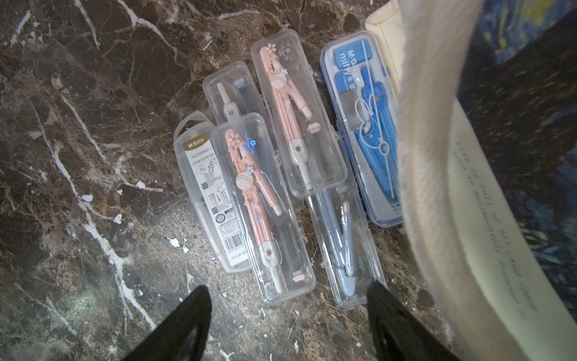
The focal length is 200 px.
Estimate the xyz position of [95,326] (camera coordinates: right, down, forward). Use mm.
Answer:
(-191, 136, 200)

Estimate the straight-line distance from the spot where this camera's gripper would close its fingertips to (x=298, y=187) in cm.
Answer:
7.7

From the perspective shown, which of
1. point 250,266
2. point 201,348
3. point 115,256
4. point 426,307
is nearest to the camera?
point 201,348

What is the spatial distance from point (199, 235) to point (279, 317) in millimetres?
104

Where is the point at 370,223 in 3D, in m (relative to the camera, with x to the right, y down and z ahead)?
(0.077, 0.038, 0.185)

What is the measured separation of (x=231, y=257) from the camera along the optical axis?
17.3 centimetres

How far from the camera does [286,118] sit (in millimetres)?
165

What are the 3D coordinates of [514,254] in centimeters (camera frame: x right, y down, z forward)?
(14.3, 4.4, 12.6)

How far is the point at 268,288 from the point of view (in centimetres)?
15.8

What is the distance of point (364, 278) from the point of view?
17.3 cm

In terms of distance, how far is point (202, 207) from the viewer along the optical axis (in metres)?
0.180

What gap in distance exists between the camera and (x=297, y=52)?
17.5cm

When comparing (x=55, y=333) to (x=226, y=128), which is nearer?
(x=226, y=128)

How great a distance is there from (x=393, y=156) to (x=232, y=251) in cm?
15.7

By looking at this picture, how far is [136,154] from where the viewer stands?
0.202 meters

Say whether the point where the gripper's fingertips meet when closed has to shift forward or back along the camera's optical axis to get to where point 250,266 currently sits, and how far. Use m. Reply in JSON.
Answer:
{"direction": "forward", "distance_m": 0.064}

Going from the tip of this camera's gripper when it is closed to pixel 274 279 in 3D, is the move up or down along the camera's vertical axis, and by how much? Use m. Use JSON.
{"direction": "down", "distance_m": 0.022}

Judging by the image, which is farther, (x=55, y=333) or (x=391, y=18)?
(x=55, y=333)

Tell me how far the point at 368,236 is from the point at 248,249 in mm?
102

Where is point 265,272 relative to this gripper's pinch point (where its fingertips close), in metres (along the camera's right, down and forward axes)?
(-0.018, 0.017, 0.063)

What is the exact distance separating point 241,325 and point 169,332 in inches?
5.84

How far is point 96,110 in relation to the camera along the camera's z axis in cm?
20.6

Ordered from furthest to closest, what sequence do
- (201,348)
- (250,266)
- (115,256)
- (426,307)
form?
(115,256) > (426,307) > (250,266) > (201,348)

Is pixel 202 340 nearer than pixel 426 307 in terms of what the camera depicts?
Yes

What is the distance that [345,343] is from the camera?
183mm

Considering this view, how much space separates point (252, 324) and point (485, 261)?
0.200m
